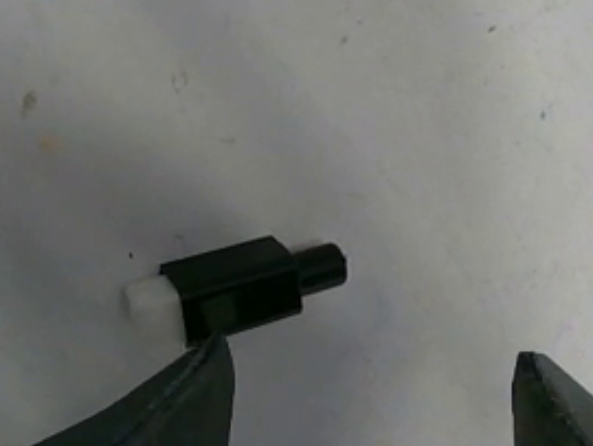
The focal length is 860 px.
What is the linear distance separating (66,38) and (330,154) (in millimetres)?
53

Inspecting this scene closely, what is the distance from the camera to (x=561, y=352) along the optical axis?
0.22m

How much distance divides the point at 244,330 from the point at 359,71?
5.3 centimetres

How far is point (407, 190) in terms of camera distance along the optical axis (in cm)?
17.9

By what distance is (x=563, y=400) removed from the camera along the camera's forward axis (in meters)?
0.11

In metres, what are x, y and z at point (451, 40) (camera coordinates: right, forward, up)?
(0.031, 0.170, 0.036)

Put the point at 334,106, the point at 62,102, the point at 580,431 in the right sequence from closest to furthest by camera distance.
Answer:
the point at 580,431 < the point at 62,102 < the point at 334,106

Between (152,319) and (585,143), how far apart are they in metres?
0.11

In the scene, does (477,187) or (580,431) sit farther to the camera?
(477,187)

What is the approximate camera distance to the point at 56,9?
13.8 centimetres

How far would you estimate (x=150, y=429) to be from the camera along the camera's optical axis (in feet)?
0.35

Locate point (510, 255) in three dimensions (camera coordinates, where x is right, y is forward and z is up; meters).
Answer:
(0.051, 0.200, -0.008)

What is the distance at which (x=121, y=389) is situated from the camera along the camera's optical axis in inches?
6.68

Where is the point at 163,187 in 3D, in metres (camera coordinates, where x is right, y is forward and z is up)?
(-0.023, 0.157, 0.006)

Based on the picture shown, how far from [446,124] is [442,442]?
86 millimetres

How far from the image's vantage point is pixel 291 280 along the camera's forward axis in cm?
16.3

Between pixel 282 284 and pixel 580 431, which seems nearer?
pixel 580 431

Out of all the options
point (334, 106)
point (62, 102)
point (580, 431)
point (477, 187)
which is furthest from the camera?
point (477, 187)

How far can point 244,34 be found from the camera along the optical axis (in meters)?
0.15

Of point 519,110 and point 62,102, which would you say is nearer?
point 62,102

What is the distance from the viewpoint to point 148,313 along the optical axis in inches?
6.33

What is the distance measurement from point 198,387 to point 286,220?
0.05 metres
